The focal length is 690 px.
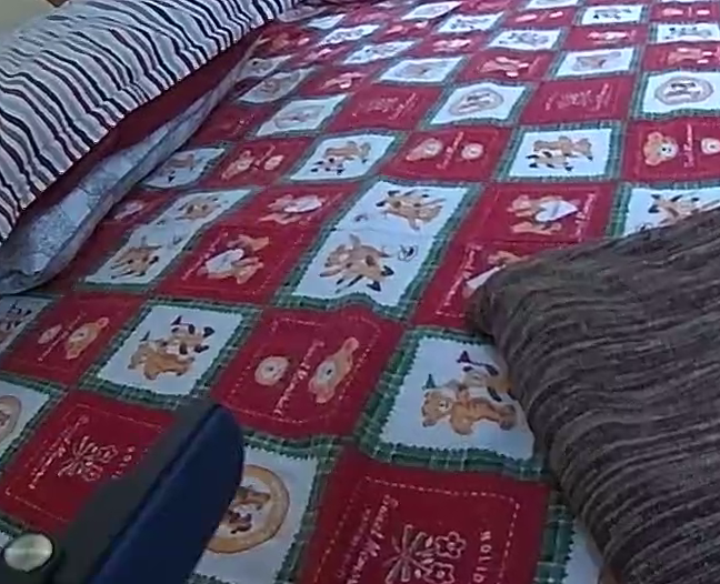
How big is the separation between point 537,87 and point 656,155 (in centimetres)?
18.2

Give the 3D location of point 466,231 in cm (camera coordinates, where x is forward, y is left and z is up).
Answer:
(44.1, -6.9, 3.9)

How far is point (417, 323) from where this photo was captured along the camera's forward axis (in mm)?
377

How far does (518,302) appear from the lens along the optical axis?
0.980ft

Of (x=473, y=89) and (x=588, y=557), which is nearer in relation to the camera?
(x=588, y=557)

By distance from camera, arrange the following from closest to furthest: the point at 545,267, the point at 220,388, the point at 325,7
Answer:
the point at 545,267 < the point at 220,388 < the point at 325,7

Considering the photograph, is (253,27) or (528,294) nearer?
(528,294)

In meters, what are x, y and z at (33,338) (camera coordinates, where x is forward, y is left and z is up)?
(0.461, 0.242, -0.039)

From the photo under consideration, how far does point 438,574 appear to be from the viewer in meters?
0.250

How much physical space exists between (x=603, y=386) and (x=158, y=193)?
1.593 feet

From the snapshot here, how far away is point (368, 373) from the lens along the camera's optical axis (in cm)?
35.2

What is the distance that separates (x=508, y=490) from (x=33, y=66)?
0.510 meters

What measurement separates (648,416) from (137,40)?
58.1 centimetres

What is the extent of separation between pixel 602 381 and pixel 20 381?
36.2 cm

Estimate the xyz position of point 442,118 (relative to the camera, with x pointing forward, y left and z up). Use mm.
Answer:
(608, -74, 159)

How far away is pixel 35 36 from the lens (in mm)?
587

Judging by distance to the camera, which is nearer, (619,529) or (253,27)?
(619,529)

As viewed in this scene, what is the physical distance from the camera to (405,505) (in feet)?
0.922

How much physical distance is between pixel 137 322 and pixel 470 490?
260 millimetres

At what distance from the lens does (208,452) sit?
10.8 cm

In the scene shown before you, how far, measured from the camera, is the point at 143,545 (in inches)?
3.37

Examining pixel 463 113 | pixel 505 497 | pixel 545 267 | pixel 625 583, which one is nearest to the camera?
pixel 625 583

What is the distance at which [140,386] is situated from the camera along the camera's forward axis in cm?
38.2
